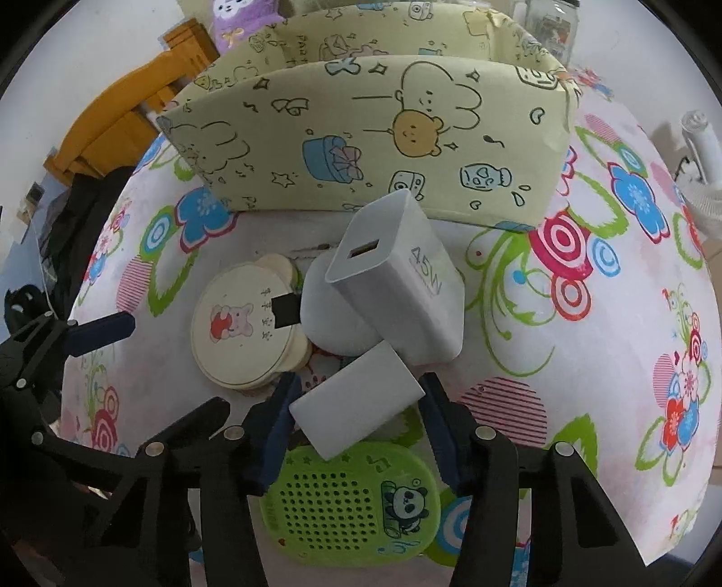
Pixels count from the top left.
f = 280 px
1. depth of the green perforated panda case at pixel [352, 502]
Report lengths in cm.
About 10.9 cm
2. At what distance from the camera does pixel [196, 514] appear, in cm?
About 12.3 cm
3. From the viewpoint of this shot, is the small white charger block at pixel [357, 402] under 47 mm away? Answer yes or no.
No
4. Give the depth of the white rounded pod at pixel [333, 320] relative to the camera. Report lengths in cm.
About 12.5 cm
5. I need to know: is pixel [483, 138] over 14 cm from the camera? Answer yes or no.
No
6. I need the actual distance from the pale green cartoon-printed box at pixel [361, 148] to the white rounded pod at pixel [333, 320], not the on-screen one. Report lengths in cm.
About 7.8 cm
